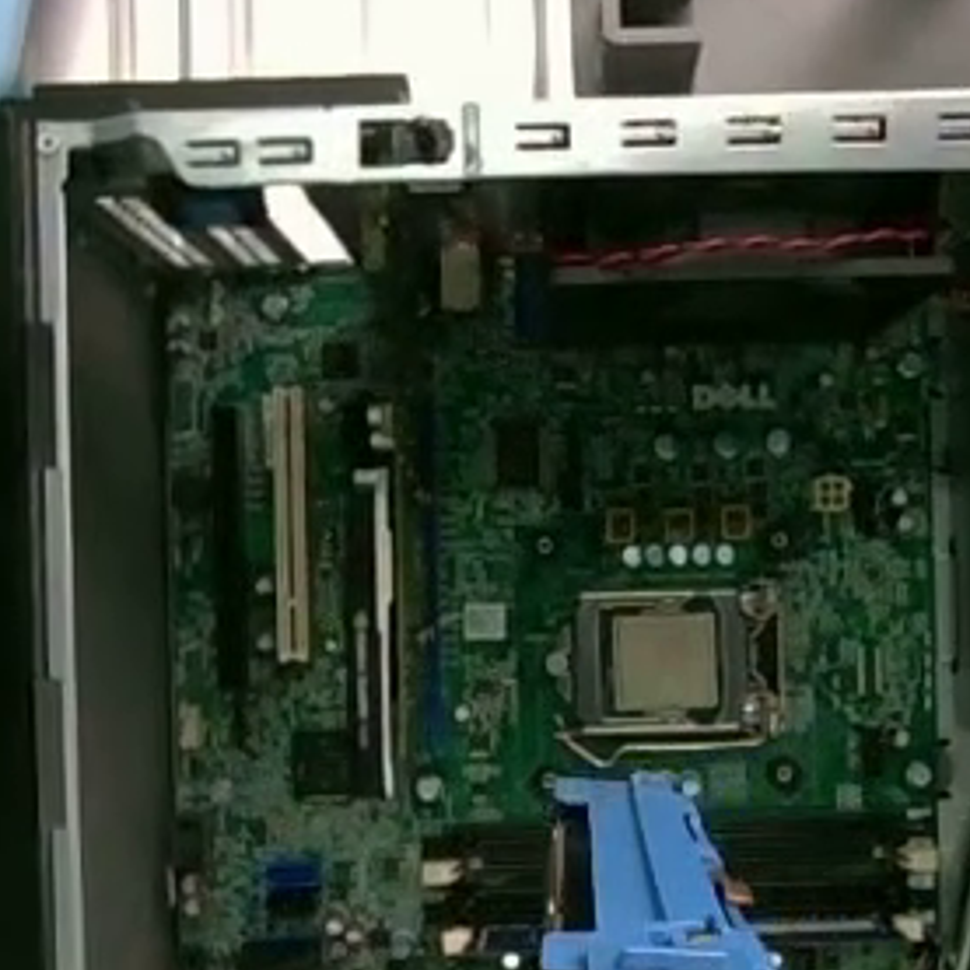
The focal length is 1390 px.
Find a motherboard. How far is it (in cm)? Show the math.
Pixel: (607, 590)
Opposite edges: (177, 621), (937, 609)
Span in the image = √((937 − 177)² + (621 − 609)²) = 760 px
True span ≈ 24.2 cm
Distance = focal length × true span ÷ span in the image = 1390 × 24.2 ÷ 760 = 44.3 cm
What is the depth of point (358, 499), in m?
0.38
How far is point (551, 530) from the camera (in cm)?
44.2
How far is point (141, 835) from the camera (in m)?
0.40
